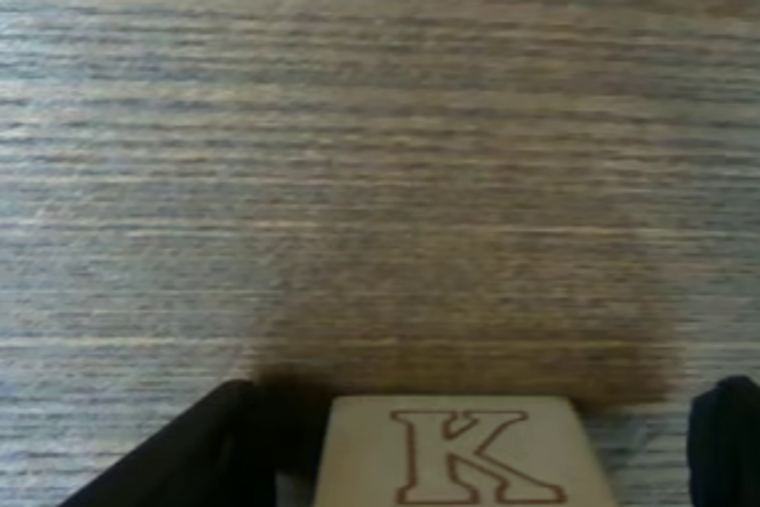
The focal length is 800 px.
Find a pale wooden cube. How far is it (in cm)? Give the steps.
Location: (466, 498)
Edges: (318, 489), (608, 489)
Size in the image = 608 - 318 = 290 px
True size ~ 2.9 cm
Distance = focal length * true size / size in the image = 800 * 2.9 / 290 = 8.0 cm
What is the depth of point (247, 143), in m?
0.095
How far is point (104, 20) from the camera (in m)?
0.091
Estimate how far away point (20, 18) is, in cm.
9.0
